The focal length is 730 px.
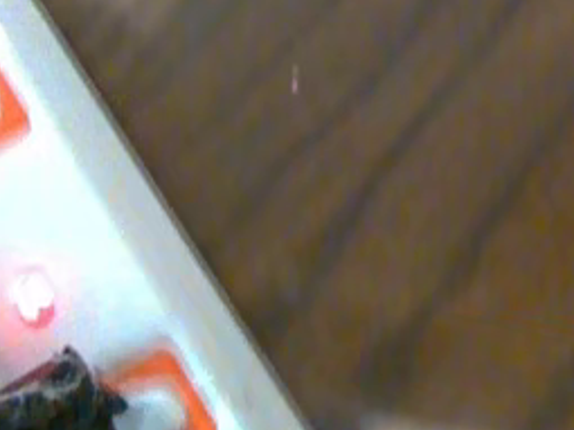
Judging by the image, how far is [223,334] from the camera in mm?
120

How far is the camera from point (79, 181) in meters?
0.12

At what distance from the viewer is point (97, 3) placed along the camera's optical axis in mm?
136

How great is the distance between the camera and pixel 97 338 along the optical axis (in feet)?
0.37

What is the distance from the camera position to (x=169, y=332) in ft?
0.37

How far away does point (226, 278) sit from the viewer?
5.06 inches

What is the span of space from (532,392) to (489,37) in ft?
0.18

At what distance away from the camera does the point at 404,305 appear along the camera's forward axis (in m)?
0.12

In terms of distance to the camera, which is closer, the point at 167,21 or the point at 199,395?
the point at 199,395

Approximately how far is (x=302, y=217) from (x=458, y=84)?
34 millimetres

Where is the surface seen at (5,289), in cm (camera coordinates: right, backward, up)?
(-3.9, -11.4, -1.0)

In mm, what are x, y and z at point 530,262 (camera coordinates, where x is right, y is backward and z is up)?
(37, -109, -7)

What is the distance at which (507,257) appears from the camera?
0.363 ft

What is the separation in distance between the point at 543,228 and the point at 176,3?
0.07 meters

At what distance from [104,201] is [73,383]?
0.090 feet

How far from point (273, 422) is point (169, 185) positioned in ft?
0.14

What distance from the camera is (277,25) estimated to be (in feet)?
0.41

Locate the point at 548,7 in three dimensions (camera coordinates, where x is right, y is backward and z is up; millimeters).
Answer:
(40, -106, 32)

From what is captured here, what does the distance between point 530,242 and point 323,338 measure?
3.7 centimetres
